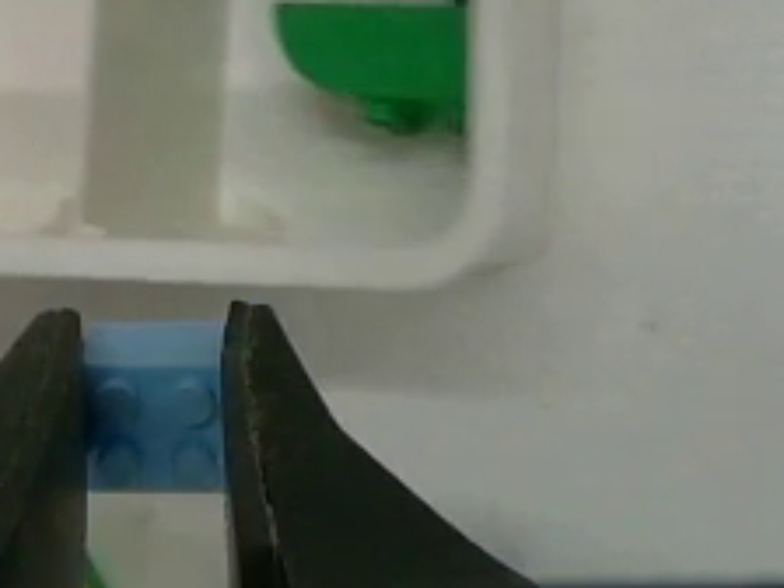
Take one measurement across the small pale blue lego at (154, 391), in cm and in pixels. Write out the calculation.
Actual size ≈ 1.7 cm
Edge pixels: (154, 323), (154, 491)
Apparent size = 491 - 323 = 168 px
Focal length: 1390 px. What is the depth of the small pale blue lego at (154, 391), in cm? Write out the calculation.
Distance from the camera = focal length * actual size / apparent size = 1390 * 1.7 / 168 = 14.1 cm
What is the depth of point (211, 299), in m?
0.33
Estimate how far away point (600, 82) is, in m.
0.29
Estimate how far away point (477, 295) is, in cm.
30.1
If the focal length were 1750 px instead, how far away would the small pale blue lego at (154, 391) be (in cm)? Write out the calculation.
Distance from the camera = focal length * actual size / apparent size = 1750 * 1.7 / 168 = 17.7 cm
